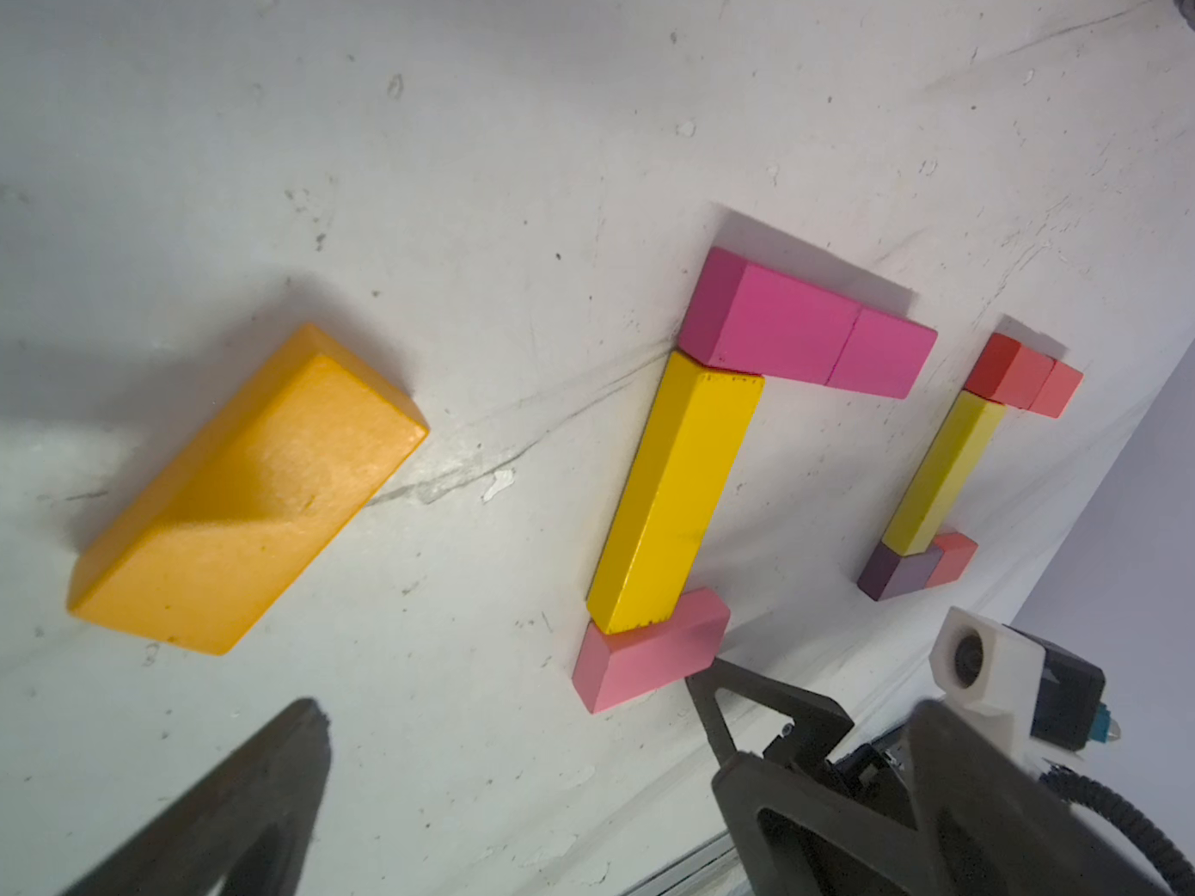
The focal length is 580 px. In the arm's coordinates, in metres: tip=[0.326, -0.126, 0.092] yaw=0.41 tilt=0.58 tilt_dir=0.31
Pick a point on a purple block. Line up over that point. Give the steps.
Purple block: at (765, 323)
Where the gripper would land: (466, 487)
Gap right in the image ≈ 0.085 m
Gap up in the image ≈ 0.027 m
Image right, in the arm's axes = (cos(yaw), sin(yaw)) = (cos(0.41), sin(0.41)) = (0.917, 0.399)
Image up, in the arm's axes = (-sin(yaw), cos(yaw)) = (-0.399, 0.917)
Move = gap right * image right + gap up * image up = 0.085 * (0.917, 0.399) + 0.027 * (-0.399, 0.917) = (0.067, 0.059) m
New position = tip + move = (0.326, -0.126) + (0.067, 0.059) = (0.393, -0.067) m
Length of the move = sqrt(0.067^2 + 0.059^2) = 0.089 m
Lined up already (within 0.02 m)? 0.089 >= 0.02, so no
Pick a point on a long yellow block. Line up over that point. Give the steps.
Long yellow block: at (306, 442)
Where the gripper would land: (466, 487)
Gap right in the image ≈ -0.032 m
Gap up in the image ≈ 0.031 m
Image right, in the arm's axes = (cos(yaw), sin(yaw)) = (cos(0.41), sin(0.41)) = (0.917, 0.399)
Image up, in the arm's axes = (-sin(yaw), cos(yaw)) = (-0.399, 0.917)
Move = gap right * image right + gap up * image up = -0.032 * (0.917, 0.399) + 0.031 * (-0.399, 0.917) = (-0.042, 0.016) m
New position = tip + move = (0.326, -0.126) + (-0.042, 0.016) = (0.284, -0.110) m
Length of the move = sqrt((-0.042)^2 + 0.016^2) = 0.045 m
Lined up already (within 0.02 m)? 0.045 >= 0.02, so no
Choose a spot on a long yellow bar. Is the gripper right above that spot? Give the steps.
Long yellow bar: at (971, 420)
Where the gripper would land: (466, 487)
Gap right in the image ≈ 0.250 m
Gap up in the image ≈ -0.062 m, after correcting for the viewing angle (in raw pixels, the point is above the landing spot)
Image right, in the arm's axes = (cos(yaw), sin(yaw)) = (cos(0.41), sin(0.41)) = (0.917, 0.399)
Image up, in the arm's axes = (-sin(yaw), cos(yaw)) = (-0.399, 0.917)
Move = gap right * image right + gap up * image up = 0.250 * (0.917, 0.399) + (-0.062) * (-0.399, 0.917) = (0.254, 0.043) m
New position = tip + move = (0.326, -0.126) + (0.254, 0.043) = (0.580, -0.083) m
Length of the move = sqrt(0.254^2 + 0.043^2) = 0.258 m
Lined up (within 0.02 m)? 0.258 >= 0.02, so no
